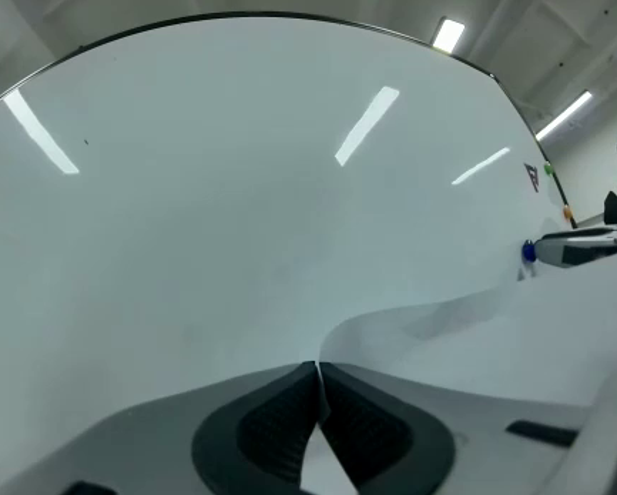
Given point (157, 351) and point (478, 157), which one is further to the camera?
point (478, 157)

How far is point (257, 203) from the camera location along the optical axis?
161mm

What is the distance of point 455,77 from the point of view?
30.4 cm

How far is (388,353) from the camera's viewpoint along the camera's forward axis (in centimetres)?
14.7

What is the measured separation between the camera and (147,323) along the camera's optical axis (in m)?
0.124

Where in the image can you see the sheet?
(502, 335)

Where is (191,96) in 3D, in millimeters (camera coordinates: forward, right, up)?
(182, -120, 156)

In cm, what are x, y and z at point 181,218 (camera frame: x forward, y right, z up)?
(14.8, -9.4, 2.2)

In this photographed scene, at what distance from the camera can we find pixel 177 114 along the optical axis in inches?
6.80

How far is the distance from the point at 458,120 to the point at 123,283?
430 millimetres

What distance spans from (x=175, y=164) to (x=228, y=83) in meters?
0.116

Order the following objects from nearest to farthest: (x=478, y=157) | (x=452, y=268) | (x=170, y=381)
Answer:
(x=170, y=381), (x=452, y=268), (x=478, y=157)

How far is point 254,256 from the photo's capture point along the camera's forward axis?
5.89 inches

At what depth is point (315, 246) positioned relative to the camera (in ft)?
0.523

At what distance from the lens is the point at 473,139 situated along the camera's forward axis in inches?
9.72

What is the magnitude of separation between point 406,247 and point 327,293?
0.266 ft

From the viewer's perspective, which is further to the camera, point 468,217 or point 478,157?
point 478,157

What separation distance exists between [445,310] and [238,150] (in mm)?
222
